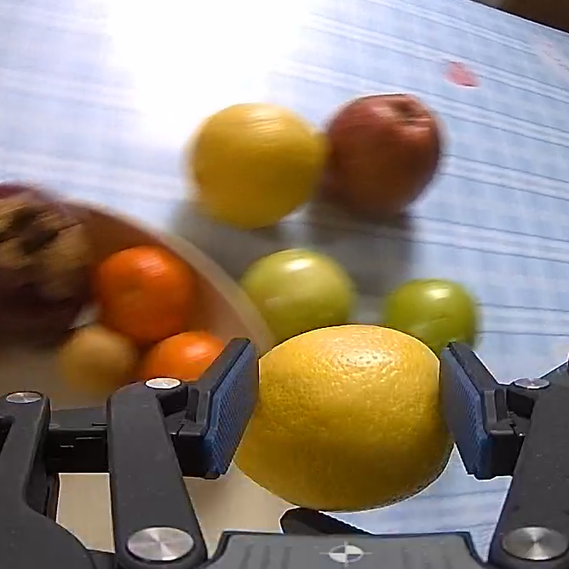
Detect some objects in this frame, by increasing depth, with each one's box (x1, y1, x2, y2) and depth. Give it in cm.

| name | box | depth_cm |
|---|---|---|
| small brown fruit | [57, 324, 138, 395] | 20.8 |
| green lime | [382, 279, 479, 355] | 26.6 |
| red apple | [323, 94, 441, 216] | 29.6 |

